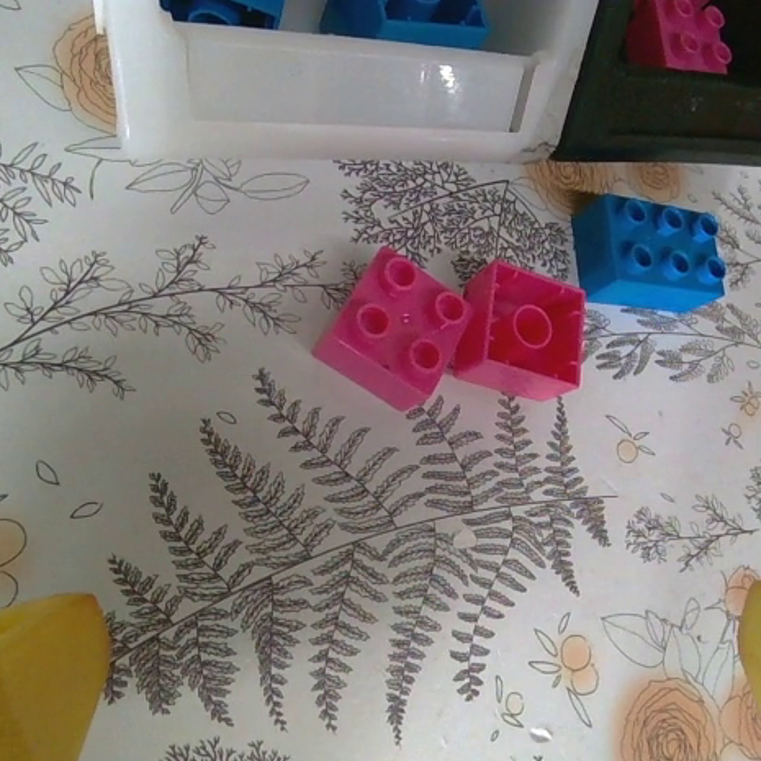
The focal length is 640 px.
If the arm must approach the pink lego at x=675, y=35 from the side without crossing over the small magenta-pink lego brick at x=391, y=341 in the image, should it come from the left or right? Right.
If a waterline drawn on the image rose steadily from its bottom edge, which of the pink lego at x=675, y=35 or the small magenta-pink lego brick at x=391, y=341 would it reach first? The small magenta-pink lego brick.
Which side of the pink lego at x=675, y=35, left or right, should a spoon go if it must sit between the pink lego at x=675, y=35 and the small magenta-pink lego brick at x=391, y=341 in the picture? Left.
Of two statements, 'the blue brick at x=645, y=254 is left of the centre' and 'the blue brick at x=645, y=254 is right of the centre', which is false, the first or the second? The first.
